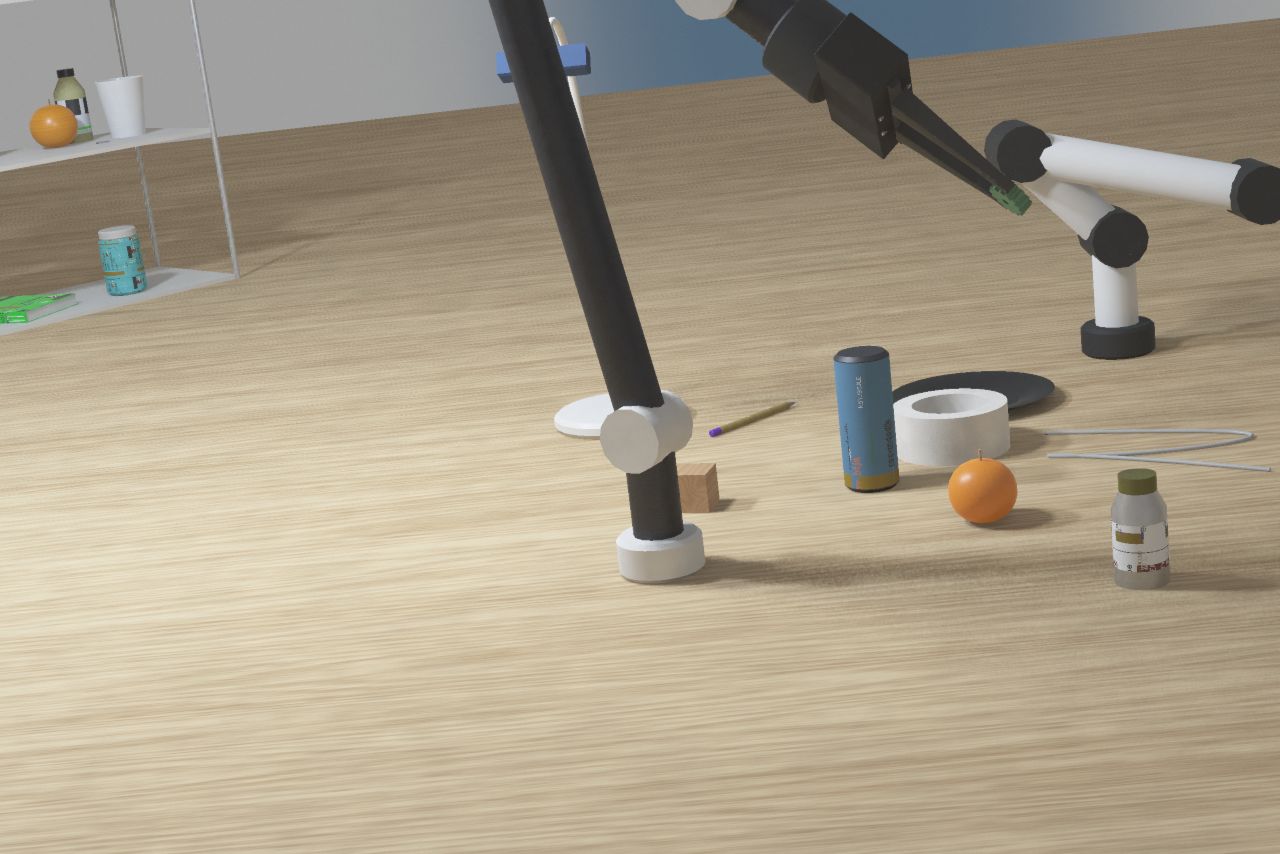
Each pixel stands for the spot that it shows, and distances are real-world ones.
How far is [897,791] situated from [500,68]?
0.950 m

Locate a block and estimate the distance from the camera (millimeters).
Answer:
(698,487), 1888 millimeters

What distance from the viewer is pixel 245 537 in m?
1.989

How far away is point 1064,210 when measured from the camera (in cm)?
225.5

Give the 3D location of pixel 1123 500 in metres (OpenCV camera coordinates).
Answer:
(0.381, 0.058, 1.561)

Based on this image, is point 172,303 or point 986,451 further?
point 172,303

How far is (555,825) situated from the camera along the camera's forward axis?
1282 millimetres

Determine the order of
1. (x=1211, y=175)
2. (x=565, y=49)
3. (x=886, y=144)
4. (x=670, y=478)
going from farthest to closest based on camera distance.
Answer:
(x=1211, y=175) → (x=565, y=49) → (x=670, y=478) → (x=886, y=144)

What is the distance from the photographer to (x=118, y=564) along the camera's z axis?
1949 mm

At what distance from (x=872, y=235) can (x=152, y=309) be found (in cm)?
121.5

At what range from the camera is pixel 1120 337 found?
2271mm

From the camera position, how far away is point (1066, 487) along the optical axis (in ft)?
6.050

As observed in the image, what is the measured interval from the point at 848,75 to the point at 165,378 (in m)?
1.576

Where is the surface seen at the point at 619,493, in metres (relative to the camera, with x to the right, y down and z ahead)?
(-0.021, 0.067, 1.990)

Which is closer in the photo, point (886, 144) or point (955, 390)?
point (886, 144)

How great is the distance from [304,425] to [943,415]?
2.788ft

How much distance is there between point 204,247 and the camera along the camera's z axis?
3.992 m

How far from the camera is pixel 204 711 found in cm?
154.4

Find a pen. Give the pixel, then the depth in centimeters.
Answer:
(750, 419), 219.0 centimeters
